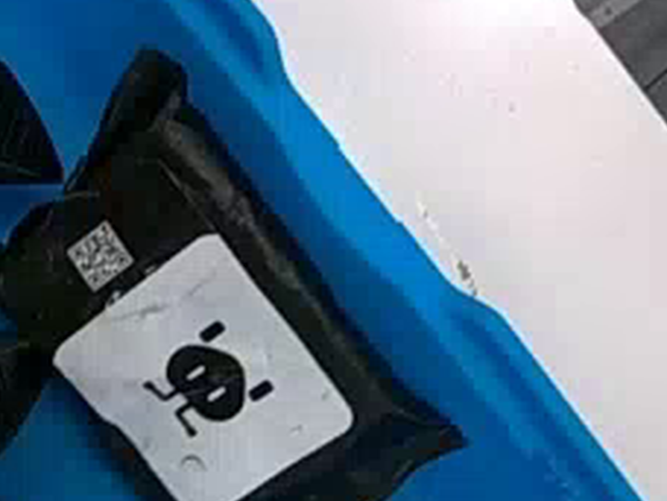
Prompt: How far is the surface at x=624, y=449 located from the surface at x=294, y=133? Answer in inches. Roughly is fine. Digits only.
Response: 8

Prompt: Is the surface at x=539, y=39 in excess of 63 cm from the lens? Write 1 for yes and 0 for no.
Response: 0

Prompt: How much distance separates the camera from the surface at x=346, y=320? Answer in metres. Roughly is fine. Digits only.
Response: 0.17

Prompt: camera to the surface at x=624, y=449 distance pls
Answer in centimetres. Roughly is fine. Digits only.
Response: 27

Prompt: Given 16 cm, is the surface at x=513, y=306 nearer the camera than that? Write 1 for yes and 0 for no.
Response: 0

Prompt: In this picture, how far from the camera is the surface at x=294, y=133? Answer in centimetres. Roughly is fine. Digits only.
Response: 16

